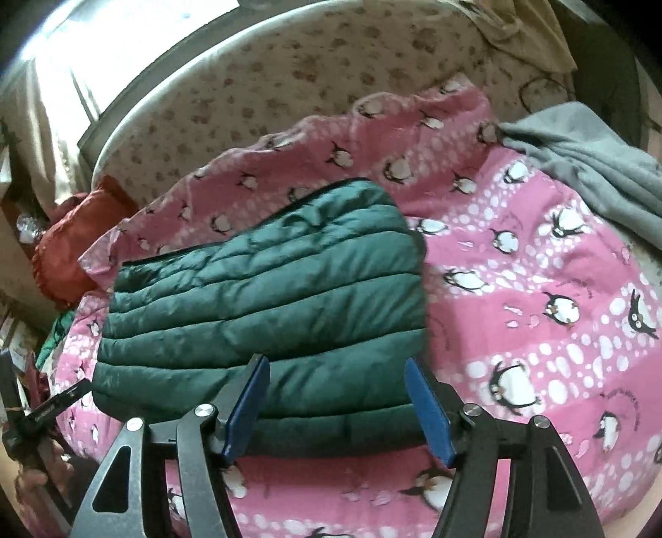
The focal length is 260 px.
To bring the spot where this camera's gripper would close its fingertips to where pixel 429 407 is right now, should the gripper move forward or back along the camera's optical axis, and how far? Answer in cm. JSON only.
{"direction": "back", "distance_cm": 5.0}

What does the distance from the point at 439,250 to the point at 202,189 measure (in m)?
0.478

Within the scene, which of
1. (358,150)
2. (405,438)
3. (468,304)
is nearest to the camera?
(405,438)

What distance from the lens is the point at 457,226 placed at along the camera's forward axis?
13.73 inches

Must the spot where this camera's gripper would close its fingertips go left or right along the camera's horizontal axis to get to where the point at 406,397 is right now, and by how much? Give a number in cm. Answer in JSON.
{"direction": "right", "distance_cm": 4.4}

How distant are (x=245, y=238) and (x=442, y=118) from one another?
1.291 ft

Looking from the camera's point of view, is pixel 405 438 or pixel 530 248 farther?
pixel 530 248

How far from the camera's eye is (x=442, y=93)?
0.339 m

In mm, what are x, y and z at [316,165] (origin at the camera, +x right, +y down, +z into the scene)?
(-29, -226, 416)

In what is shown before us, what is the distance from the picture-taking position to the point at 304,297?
194 mm

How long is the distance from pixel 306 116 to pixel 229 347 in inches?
17.57

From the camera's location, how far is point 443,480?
141 millimetres

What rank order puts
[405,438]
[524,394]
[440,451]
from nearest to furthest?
[440,451]
[405,438]
[524,394]

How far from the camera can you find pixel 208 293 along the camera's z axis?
0.222 metres

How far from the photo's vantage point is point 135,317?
0.251m

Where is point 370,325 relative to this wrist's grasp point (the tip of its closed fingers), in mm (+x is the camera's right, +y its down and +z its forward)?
(24, -15, 38)

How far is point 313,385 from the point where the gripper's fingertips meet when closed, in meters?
0.045

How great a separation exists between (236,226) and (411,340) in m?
0.448

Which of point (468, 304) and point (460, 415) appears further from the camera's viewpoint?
point (468, 304)

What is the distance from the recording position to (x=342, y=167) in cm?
41.5

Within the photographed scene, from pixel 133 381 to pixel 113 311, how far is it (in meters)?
0.182

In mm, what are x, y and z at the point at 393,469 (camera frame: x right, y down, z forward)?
(47, 138, 159)

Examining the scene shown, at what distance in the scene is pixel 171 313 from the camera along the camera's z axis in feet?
0.723

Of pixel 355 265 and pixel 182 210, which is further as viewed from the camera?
pixel 182 210

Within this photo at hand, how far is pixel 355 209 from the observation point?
0.780 feet

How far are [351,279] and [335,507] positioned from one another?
18.5 cm

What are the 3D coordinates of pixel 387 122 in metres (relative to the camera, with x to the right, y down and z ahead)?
(0.099, -0.305, 0.378)
